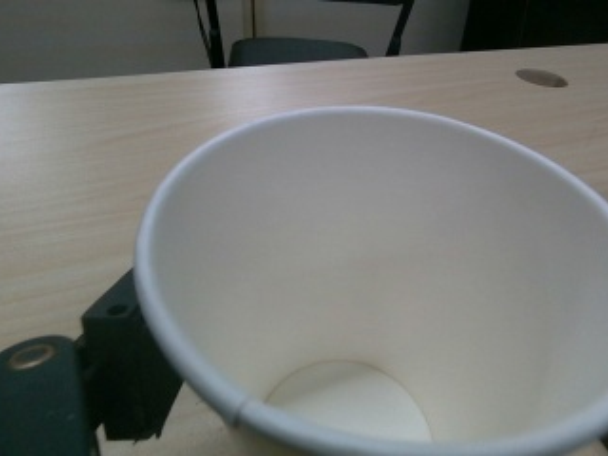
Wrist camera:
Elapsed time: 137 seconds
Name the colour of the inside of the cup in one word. White
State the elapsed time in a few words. 137 seconds
Which is farther away in this picture, the spot at (358, 390) or the spot at (86, 358)? The spot at (358, 390).
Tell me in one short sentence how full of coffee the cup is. The cup isn't holding any coffee; it is empty.
Estimate how far from the lens the paper cup at (398, 285) is. (Unit: centimeters) Roughly 11.1 cm.
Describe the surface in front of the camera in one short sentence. It is a table with a light wood-grain top.
